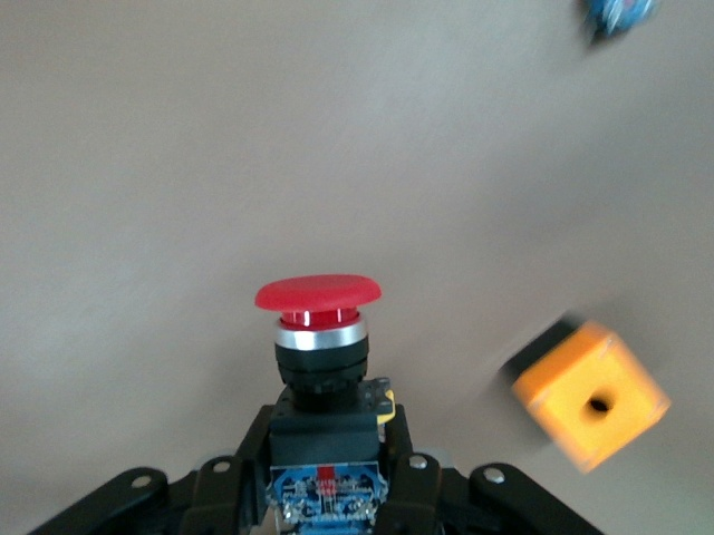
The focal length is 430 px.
(1) How far back from the lens is the red button at column 318, row 297 in cm?
Solution: 13.2 centimetres
(2) distance camera pixel column 111, row 255
[cm]
Solution: 34.9 centimetres
(3) What is the depth value of pixel column 317, row 505 in cm?
Solution: 13.3 centimetres
(4) Distance from pixel column 665, row 470 to the red button at column 318, row 297 in cm?
Solution: 43.7 centimetres
(5) Which object has the greater depth, pixel column 105, row 202 or pixel column 665, row 470?
Solution: Pixel column 665, row 470
